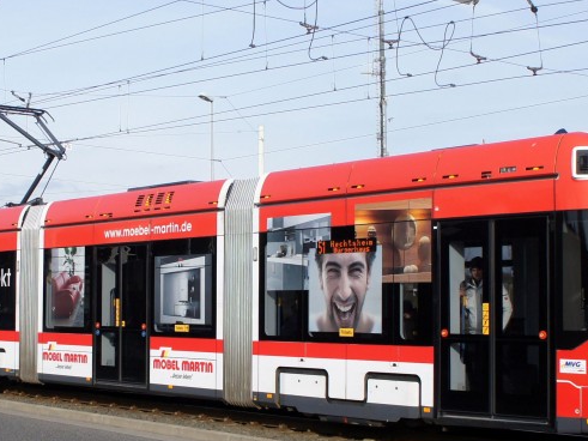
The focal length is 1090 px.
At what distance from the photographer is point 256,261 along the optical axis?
49.5 feet

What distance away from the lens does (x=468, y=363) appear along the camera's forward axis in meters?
12.1

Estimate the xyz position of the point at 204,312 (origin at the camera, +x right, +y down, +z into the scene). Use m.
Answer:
(-1.30, 1.33, 15.87)

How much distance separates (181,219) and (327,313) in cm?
361

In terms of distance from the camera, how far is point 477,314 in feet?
39.7

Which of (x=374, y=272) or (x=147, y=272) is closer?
(x=374, y=272)

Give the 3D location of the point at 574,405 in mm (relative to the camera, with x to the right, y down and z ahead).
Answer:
(2838, 1873, 11022)

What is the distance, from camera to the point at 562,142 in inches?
459

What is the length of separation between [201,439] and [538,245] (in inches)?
184

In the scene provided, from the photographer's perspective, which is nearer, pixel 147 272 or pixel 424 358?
pixel 424 358

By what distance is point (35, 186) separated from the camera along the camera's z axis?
22209 mm

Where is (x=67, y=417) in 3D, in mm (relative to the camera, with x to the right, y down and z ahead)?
(-3166, 2759, 15427)

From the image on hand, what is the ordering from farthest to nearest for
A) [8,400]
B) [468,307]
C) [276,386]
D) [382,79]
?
[382,79], [8,400], [276,386], [468,307]

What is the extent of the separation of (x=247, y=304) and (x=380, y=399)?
9.33 ft

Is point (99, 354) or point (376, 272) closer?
point (376, 272)

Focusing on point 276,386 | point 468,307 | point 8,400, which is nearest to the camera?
point 468,307

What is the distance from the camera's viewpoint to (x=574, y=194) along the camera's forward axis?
11.4 m

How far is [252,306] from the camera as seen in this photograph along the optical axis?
592 inches

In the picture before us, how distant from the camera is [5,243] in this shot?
20.5 metres

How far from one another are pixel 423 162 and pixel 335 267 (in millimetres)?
1833

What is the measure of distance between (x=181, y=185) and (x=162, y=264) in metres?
1.28

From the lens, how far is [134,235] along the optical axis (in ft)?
57.2

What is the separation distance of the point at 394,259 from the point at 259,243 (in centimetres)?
262
